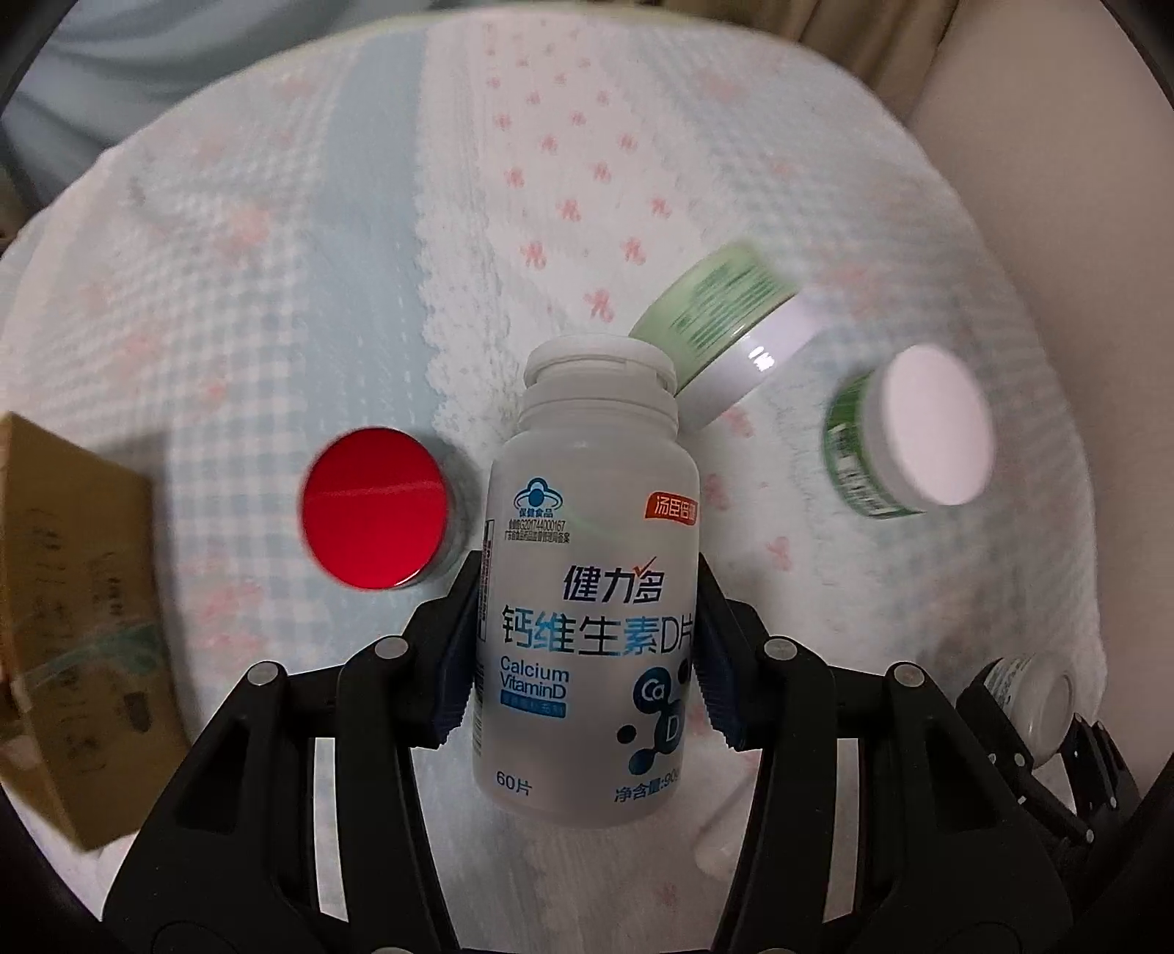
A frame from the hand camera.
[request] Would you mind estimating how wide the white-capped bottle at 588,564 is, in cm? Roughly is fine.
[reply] Looks like 5 centimeters.
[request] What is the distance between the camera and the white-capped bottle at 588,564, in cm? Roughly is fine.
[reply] About 8 centimeters from the camera.
